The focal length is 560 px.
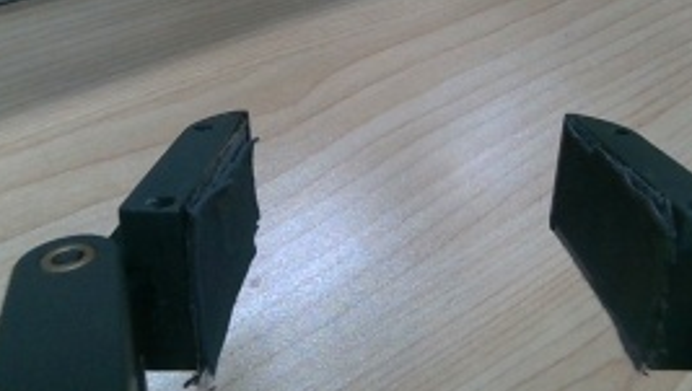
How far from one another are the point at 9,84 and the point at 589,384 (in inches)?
7.50

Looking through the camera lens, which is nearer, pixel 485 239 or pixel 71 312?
pixel 71 312

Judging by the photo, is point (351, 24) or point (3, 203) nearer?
point (3, 203)

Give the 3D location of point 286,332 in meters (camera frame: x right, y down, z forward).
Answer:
(-0.015, 0.036, 0.151)

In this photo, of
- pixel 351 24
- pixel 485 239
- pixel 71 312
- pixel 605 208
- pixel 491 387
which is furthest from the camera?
pixel 351 24

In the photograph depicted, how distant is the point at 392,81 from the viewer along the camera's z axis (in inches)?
7.78

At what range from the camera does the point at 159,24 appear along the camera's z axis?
191 mm

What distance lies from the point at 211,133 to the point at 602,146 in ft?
0.221

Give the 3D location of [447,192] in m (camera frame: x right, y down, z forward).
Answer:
(0.033, -0.001, 0.180)

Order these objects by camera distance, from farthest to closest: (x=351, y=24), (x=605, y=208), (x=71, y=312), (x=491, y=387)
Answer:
(x=351, y=24) → (x=491, y=387) → (x=605, y=208) → (x=71, y=312)

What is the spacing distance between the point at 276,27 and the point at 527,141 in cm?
9.8

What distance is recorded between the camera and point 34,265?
0.240ft

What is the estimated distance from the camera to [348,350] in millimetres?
151

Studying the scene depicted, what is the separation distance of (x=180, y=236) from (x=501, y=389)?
11.0 cm

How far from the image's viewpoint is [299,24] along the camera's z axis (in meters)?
0.202

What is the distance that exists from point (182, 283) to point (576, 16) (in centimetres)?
21.6

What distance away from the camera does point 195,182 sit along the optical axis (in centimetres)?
8.2

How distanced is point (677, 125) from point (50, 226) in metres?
0.220

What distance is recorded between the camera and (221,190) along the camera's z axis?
3.40 inches

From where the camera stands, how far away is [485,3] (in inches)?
8.93

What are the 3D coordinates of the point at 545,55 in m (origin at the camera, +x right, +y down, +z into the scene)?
(0.080, -0.056, 0.218)

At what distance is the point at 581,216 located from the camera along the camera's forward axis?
100 mm

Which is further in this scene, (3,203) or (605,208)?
(3,203)
